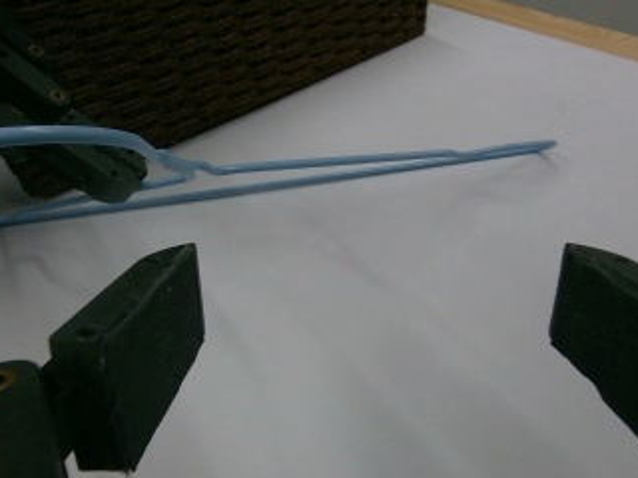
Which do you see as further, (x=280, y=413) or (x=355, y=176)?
(x=355, y=176)

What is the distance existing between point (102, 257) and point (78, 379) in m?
0.223

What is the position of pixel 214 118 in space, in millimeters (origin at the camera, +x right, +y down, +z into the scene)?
(-81, -94, 343)

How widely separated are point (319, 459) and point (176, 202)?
0.628ft

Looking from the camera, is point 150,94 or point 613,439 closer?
point 613,439

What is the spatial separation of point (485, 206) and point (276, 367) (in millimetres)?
151

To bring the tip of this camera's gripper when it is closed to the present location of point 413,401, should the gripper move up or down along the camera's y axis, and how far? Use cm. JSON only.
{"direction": "down", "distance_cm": 6.2}

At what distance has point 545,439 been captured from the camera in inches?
6.37

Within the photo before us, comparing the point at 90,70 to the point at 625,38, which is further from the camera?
the point at 625,38

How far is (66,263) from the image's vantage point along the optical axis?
0.873 ft

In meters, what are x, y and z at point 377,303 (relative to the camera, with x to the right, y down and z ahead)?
(0.030, 0.032, 0.216)

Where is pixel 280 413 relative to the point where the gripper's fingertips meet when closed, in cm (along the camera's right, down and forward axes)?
(-3.0, 6.8, 7.3)

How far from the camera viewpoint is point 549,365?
18.1 centimetres

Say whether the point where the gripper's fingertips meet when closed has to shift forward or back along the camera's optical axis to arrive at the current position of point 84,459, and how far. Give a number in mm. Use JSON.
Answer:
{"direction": "back", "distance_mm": 43}

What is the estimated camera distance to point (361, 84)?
14.58 inches

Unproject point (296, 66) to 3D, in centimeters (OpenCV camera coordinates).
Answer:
(-1.9, -14.2, 35.8)

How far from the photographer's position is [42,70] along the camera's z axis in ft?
0.656

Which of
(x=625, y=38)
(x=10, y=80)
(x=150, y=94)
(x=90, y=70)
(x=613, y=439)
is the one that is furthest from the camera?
(x=625, y=38)

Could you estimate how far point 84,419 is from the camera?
0.218 feet

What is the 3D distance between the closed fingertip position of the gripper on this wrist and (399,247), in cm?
13.0

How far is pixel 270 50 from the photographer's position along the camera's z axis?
1.109 ft

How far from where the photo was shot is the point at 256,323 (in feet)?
0.714

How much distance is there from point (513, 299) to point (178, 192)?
0.723 ft

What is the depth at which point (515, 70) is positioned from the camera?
0.355 meters

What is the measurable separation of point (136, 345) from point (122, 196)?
5.88 inches

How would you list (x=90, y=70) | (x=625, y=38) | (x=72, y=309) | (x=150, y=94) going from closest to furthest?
(x=72, y=309)
(x=90, y=70)
(x=150, y=94)
(x=625, y=38)

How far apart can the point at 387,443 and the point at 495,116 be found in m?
0.246
